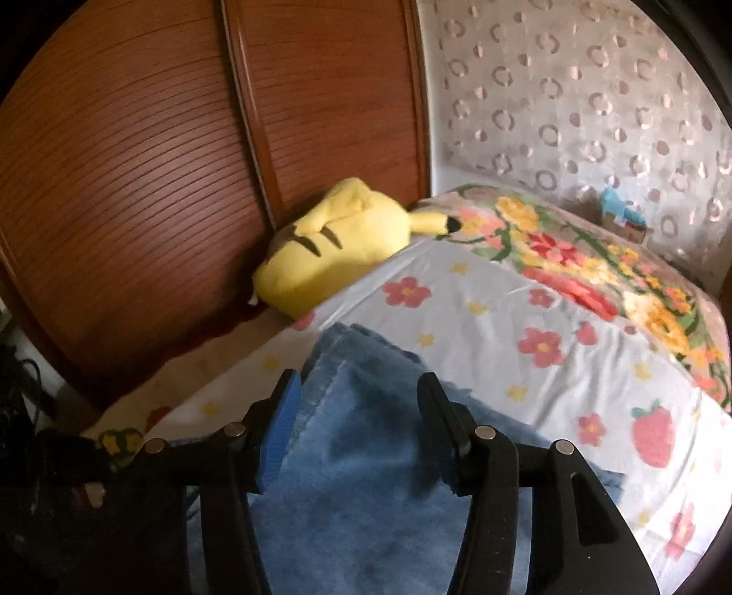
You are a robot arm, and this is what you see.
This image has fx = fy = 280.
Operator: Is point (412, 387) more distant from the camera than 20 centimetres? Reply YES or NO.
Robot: NO
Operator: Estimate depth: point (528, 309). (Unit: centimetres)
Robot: It's roughly 27.5 centimetres from the lens.
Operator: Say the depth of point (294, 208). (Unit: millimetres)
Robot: 728 millimetres or so.
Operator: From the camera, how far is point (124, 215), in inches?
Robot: About 17.0 inches from the camera.
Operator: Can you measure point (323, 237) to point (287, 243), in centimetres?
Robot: Close to 7.5 centimetres.
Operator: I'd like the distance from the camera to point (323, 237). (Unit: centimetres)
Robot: It's about 55.3 centimetres away.
